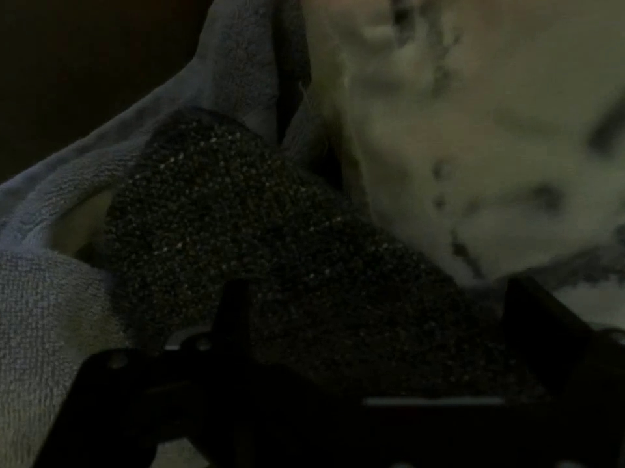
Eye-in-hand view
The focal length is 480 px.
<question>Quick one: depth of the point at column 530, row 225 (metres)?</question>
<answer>Depth: 0.171 m.</answer>
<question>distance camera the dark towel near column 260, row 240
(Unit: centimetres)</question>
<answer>Somewhere near 17.9 cm.</answer>
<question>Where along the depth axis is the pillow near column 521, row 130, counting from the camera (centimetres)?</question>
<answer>It's roughly 16.8 cm from the lens.</answer>
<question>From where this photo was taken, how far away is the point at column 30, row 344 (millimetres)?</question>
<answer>Close to 161 mm.</answer>
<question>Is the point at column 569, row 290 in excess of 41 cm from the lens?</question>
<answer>No.</answer>
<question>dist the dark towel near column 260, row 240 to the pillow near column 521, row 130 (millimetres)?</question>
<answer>About 99 mm, straight-line.</answer>
